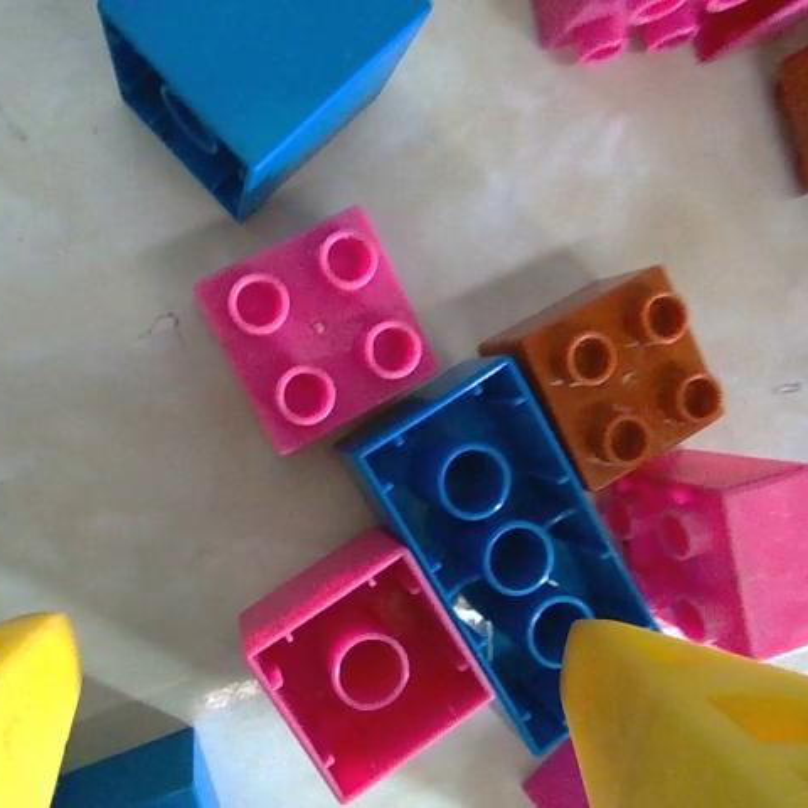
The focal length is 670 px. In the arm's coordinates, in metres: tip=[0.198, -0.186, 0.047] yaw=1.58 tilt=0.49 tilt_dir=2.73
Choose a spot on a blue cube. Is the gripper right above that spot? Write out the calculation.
Blue cube: at (160, 773)
Spot straight below the gripper: (299, 615)
Error right in the picture ≈ -0.023 m
Error up in the picture ≈ -0.031 m
Picture right, in the arm's axes = (cos(yaw), sin(yaw)) = (cos(1.58), sin(1.58)) = (-0.009, 1.000)
Picture up, in the arm's axes = (-sin(yaw), cos(yaw)) = (-1.000, -0.009)
Move = error right · picture right + error up · picture up = -0.023 · (-0.009, 1.000) + (-0.031) · (-1.000, -0.009) = (0.031, -0.023) m
New position = tip + move = (0.198, -0.186) + (0.031, -0.023) = (0.229, -0.209) m
Length of the move = √(0.031² + (-0.023)²) = 0.039 m
Lined up (within 0.02 m)? 0.039 ≥ 0.02, so no
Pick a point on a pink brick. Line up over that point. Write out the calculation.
Pink brick: at (357, 655)
Spot straight below the gripper: (299, 615)
Error right in the picture ≈ 0.011 m
Error up in the picture ≈ -0.009 m
Picture right, in the arm's axes = (cos(yaw), sin(yaw)) = (cos(1.58), sin(1.58)) = (-0.009, 1.000)
Picture up, in the arm's axes = (-sin(yaw), cos(yaw)) = (-1.000, -0.009)
Move = error right · picture right + error up · picture up = 0.011 · (-0.009, 1.000) + (-0.009) · (-1.000, -0.009) = (0.009, 0.011) m
New position = tip + move = (0.198, -0.186) + (0.009, 0.011) = (0.207, -0.175) m
Length of the move = √(0.009² + 0.011²) = 0.014 m
Lined up already (within 0.02 m)? 0.014 < 0.02, so yes
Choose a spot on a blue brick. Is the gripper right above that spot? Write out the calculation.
Blue brick: at (467, 470)
Spot straight below the gripper: (299, 615)
Error right in the picture ≈ 0.031 m
Error up in the picture ≈ 0.023 m
Picture right, in the arm's axes = (cos(yaw), sin(yaw)) = (cos(1.58), sin(1.58)) = (-0.009, 1.000)
Picture up, in the arm's axes = (-sin(yaw), cos(yaw)) = (-1.000, -0.009)
Move = error right · picture right + error up · picture up = 0.031 · (-0.009, 1.000) + 0.023 · (-1.000, -0.009) = (-0.023, 0.031) m
New position = tip + move = (0.198, -0.186) + (-0.023, 0.031) = (0.175, -0.155) m
Length of the move = √((-0.023)² + 0.031²) = 0.039 m
Lined up (within 0.02 m)? 0.039 ≥ 0.02, so no
